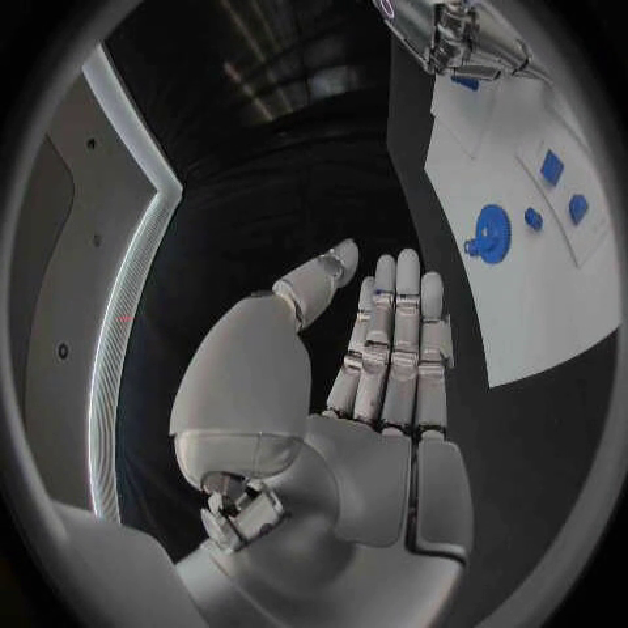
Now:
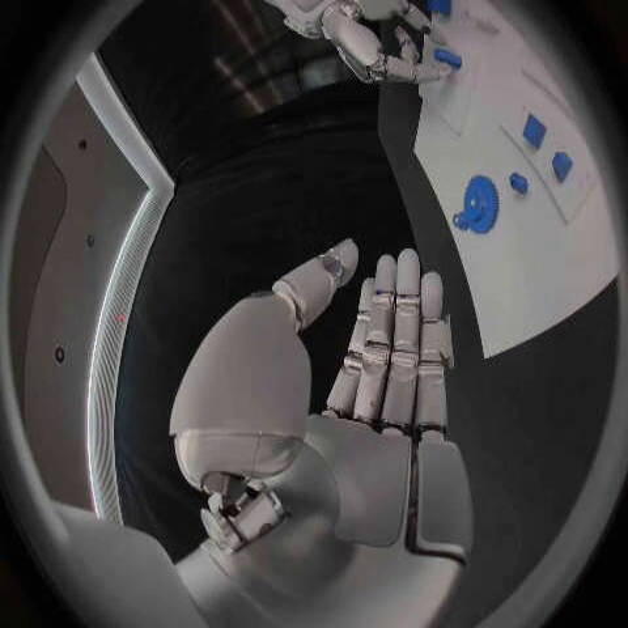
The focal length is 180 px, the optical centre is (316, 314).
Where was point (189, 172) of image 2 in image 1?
[197, 176]
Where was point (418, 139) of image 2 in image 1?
[428, 157]
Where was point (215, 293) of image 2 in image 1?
[220, 301]
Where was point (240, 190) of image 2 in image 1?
[247, 197]
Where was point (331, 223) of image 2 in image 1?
[338, 236]
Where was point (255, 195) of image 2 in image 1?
[263, 204]
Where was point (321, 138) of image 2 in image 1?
[329, 148]
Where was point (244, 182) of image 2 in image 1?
[251, 190]
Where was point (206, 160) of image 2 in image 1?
[214, 165]
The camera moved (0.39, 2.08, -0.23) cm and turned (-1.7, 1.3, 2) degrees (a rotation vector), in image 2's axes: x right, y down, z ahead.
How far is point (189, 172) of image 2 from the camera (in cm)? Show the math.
Match in image 1: (197, 176)
Lens distortion: too large to triangulate
Depth by eye ≈ 111.8 cm
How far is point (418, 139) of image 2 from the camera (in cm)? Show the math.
Match in image 1: (428, 157)
Lens distortion: too large to triangulate
Depth by eye ≈ 28.8 cm
